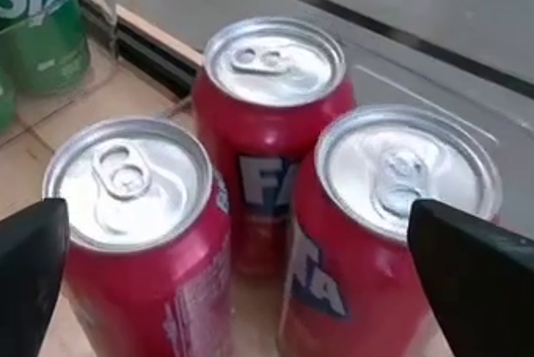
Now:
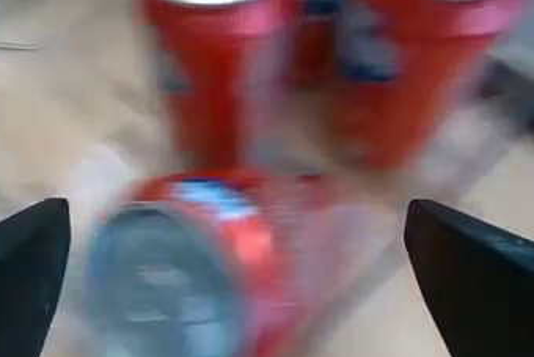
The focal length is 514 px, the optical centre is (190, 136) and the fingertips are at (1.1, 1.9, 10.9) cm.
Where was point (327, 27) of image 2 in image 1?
[279, 229]
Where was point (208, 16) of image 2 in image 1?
[132, 261]
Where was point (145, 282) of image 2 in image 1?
out of view
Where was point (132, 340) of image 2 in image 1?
out of view
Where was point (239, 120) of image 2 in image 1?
[179, 355]
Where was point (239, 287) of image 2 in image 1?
out of view
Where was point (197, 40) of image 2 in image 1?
[124, 287]
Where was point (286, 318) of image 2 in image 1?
out of view
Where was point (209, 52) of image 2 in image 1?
[139, 299]
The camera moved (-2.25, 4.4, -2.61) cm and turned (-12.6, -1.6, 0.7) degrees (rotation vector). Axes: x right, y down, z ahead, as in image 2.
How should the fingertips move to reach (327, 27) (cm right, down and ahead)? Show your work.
In image 1: (279, 229)
Lens distortion: small
Without the rotation = (279, 229) rotated by (12.6, 1.6, -0.7) degrees = (293, 114)
Shift in y = 114 − 27 = 87 px
Pixels from centre = 114 − 136 = -22 px
Depth = (focal length × move down − pixels from centre × move ahead) ÷ shift = (514 × 4.4 − (-22) × (-2.61)) ÷ 87 = (2261.6 − 57.42) ÷ 87 = 2204.18 ÷ 87 = 25.3 cm
Right of the camera = (x − centre x) × depth ÷ focal length = (327 − 190) × 25.3 ÷ 514 = 6.7 cm
Down from the camera = (y − centre y) × depth ÷ focal length = (27 − 136) × 25.3 ÷ 514 = -5.4 cm
From the fingertips = (right, down, depth) − fingertips = (6.7, -5.4, 25.3) − (1.1, 1.9, 10.9) = (5.6, -7.3, 14.4) cm
Between the fingers? no
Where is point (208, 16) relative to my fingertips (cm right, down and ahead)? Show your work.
In image 1: (132, 261)
Lens distortion: small
Without the rotation = (132, 261) rotated by (12.6, 1.6, -0.7) degrees = (149, 146)
Shift in y = 146 − 16 = 130 px
Pixels from centre = 146 − 136 = 10 px
Depth = (focal length × move down − pixels from centre × move ahead) ÷ shift = (514 × 4.4 − 10 × (-2.61)) ÷ 130 = (2261.6 − (-26.1)) ÷ 130 = 2287.7 ÷ 130 = 17.6 cm
Right of the camera = (x − centre x) × depth ÷ focal length = (208 − 190) × 17.6 ÷ 514 = 0.6 cm
Down from the camera = (y − centre y) × depth ÷ focal length = (16 − 136) × 17.6 ÷ 514 = -4.1 cm
From the fingertips = (right, down, depth) − fingertips = (0.6, -4.1, 17.6) − (1.1, 1.9, 10.9) = (-0.5, -6.0, 6.7) cm
Between the fingers? no
